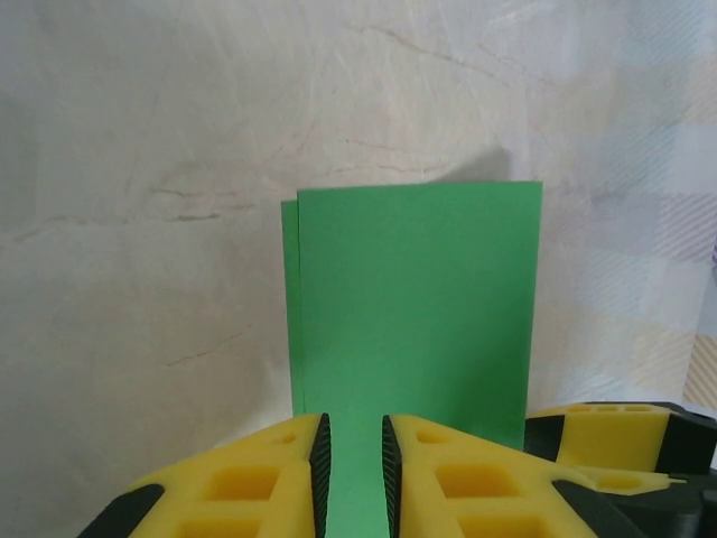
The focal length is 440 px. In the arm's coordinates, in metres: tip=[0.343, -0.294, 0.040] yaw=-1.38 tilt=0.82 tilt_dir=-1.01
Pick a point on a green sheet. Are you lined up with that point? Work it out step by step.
Green sheet: pixel (411, 277)
Where the gripper would land if lowered straight down: (297, 405)
Error right in the image ≈ 0.037 m
Error up in the image ≈ 0.027 m
Image right, in the arm's axes = (cos(yaw), sin(yaw)) = (cos(-1.38), sin(-1.38)) = (0.190, -0.982)
Image up, in the arm's axes = (-sin(yaw), cos(yaw)) = (0.982, 0.190)
Move = error right × image right + error up × image up = 0.037 × (0.190, -0.982) + 0.027 × (0.982, 0.190) = (0.034, -0.031) m
Goal = tip + move = (0.343, -0.294) + (0.034, -0.031) = (0.377, -0.325) m
Length of the move = √(0.034² + (-0.031)²) = 0.046 m
Lined up (within 0.02 m)? 0.046 ≥ 0.02, so no
